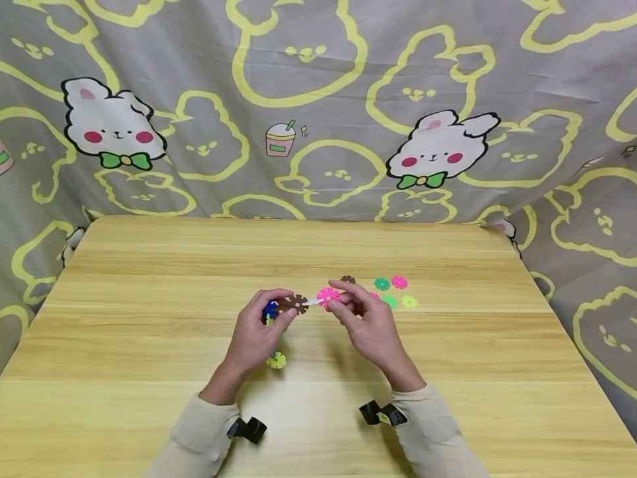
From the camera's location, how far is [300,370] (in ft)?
1.719

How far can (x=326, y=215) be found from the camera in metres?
0.743

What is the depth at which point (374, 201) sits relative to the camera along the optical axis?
0.728 m

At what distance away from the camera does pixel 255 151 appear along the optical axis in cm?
59.0

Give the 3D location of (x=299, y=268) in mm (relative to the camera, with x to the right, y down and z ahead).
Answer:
(-41, 70, 658)

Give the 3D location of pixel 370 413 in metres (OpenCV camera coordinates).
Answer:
(0.069, 0.260, 0.421)

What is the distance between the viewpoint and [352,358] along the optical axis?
1.789 feet

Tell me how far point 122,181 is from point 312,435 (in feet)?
2.098

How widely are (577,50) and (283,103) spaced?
460 millimetres

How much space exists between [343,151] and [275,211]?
0.760 ft

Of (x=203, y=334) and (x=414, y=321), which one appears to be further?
(x=414, y=321)

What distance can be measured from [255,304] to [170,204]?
1.368ft

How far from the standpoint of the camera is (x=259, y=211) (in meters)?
0.736

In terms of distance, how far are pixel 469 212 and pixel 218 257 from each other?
601 millimetres

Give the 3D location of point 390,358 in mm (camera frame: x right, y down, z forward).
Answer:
(88, 163, 389)

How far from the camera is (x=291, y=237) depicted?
71.9 centimetres

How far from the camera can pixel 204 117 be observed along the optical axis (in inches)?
20.73

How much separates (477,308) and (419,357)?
17.6cm

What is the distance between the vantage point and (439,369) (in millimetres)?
549

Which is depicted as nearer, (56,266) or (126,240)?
(56,266)

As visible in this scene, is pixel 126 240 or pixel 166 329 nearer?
pixel 166 329

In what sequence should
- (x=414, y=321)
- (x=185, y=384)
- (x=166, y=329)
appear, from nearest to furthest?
(x=185, y=384), (x=166, y=329), (x=414, y=321)

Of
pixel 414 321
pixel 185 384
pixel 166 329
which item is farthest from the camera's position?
pixel 414 321
